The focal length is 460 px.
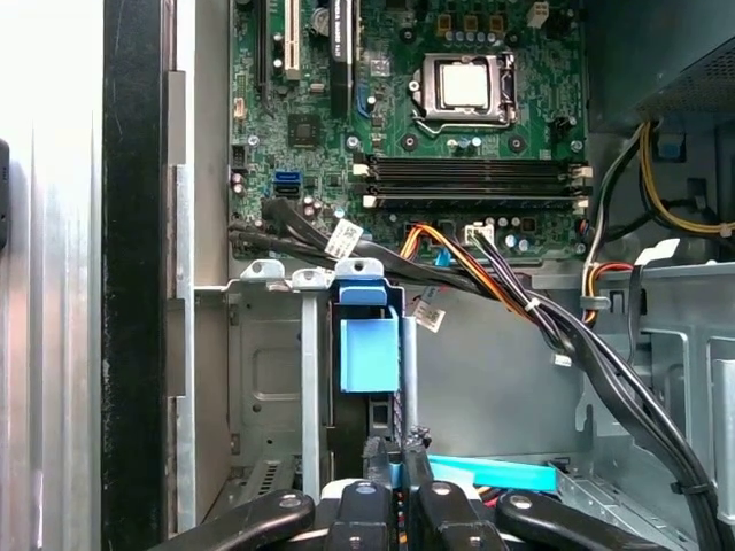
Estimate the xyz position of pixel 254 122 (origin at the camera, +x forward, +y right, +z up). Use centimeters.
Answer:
(30.1, -7.5, 10.5)

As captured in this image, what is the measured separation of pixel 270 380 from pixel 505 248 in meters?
0.185

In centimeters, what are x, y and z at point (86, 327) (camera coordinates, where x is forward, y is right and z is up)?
(30.5, -19.1, -3.2)

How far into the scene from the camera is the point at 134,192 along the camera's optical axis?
141 mm

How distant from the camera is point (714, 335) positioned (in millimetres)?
210

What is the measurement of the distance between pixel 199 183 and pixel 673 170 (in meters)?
0.331

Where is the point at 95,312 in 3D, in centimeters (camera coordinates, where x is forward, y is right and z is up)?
(30.6, -18.5, -2.2)

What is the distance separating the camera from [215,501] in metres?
0.248

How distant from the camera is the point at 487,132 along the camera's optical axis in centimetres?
31.2

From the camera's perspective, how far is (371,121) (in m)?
0.307

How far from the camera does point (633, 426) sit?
0.205 meters

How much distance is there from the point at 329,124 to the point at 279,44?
61 millimetres

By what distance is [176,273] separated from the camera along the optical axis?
0.147m

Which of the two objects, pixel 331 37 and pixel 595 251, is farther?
pixel 595 251

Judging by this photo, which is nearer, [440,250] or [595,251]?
[440,250]

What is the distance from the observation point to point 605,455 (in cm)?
30.2

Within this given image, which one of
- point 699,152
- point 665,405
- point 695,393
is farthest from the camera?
point 699,152

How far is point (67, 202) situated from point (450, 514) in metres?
0.323

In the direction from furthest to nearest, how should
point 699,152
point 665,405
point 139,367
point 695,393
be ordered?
1. point 699,152
2. point 665,405
3. point 695,393
4. point 139,367

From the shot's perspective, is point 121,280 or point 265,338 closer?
point 121,280

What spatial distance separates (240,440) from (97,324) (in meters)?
0.125

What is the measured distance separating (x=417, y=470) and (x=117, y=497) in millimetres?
92

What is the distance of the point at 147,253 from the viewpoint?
0.461 feet
